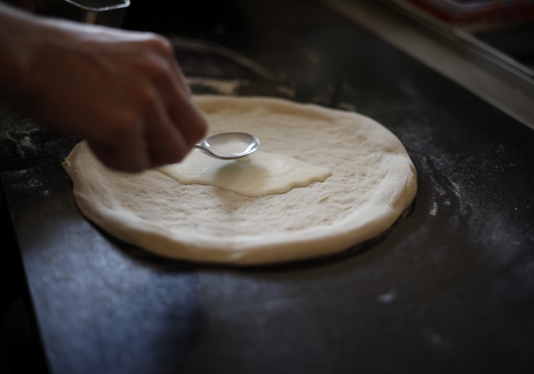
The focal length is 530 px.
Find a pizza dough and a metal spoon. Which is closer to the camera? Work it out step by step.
Pizza dough: at (258, 218), depth: about 43.4 cm
Metal spoon: at (229, 145), depth: about 49.3 cm
Comparison: 43.4 < 49.3
Closer to the camera: pizza dough
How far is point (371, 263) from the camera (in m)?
0.40
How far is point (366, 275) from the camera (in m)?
0.39
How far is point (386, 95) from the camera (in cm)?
62.5
